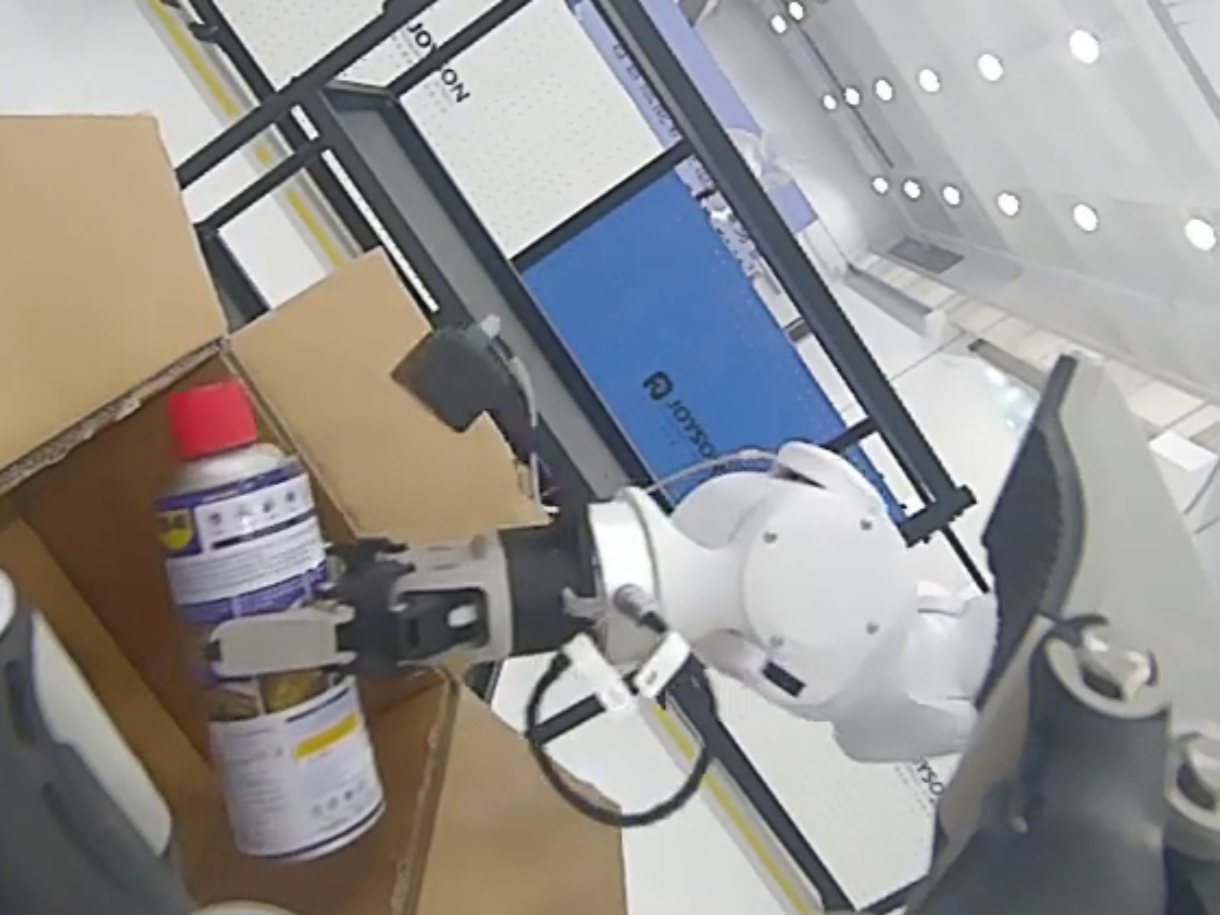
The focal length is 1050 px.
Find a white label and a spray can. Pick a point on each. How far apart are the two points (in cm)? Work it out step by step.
White label: at (301, 779), depth ≈ 39.5 cm
Spray can: at (242, 540), depth ≈ 39.9 cm
Difference in the image plane ≈ 9.4 cm
Depth difference = 39.9 - 39.5 = 0.4 cm
Total distance = √(difference in the image plane² + depth difference²) = √(9.4² + 0.4²) = 9.4 cm
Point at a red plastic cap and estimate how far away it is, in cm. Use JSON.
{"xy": [214, 420], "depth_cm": 40.6}
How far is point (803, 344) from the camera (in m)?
3.29
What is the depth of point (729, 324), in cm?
321.4
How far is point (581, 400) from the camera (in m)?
1.43
